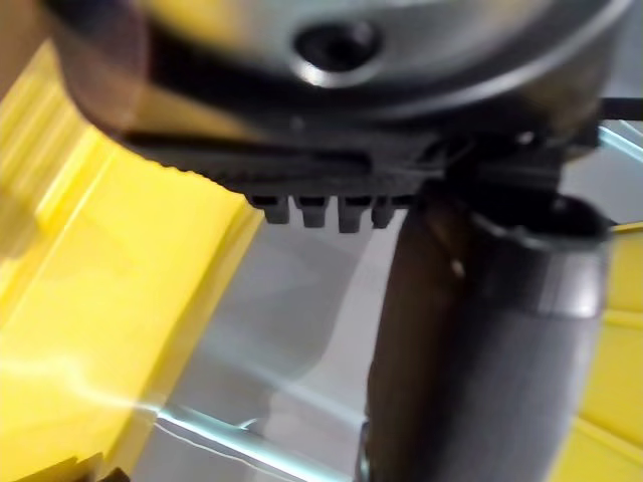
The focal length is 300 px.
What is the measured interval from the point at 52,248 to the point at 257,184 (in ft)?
0.469

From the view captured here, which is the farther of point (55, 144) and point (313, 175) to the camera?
point (55, 144)

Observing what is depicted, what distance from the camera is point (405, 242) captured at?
63 mm

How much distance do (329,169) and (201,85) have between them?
0.082 ft

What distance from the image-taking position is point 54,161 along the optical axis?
13.3cm

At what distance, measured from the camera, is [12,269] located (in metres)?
0.132

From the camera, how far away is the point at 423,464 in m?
0.057

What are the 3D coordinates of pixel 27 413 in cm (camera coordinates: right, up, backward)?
(-19.0, -9.7, -18.0)

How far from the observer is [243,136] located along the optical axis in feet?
0.164

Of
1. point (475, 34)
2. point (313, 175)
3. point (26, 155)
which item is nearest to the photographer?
point (475, 34)

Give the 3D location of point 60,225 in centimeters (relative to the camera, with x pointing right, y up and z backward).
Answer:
(-13.4, 1.5, -14.6)

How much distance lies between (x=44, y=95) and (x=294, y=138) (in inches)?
6.11

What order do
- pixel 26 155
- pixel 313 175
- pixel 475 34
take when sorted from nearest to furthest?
pixel 475 34 → pixel 313 175 → pixel 26 155

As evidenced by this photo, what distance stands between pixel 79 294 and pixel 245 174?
0.189 meters

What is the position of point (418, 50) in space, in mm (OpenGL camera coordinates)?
(11, 28, -41)

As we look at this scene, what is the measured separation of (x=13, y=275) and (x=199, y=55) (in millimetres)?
160

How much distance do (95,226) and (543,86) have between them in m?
0.211

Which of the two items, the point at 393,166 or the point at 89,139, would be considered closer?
the point at 393,166

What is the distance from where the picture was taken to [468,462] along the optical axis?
0.171 feet

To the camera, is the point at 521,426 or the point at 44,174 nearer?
the point at 521,426

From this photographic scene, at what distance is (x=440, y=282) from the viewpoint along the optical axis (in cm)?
5.2

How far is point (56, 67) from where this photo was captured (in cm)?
13.2

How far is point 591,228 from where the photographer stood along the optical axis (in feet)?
0.153
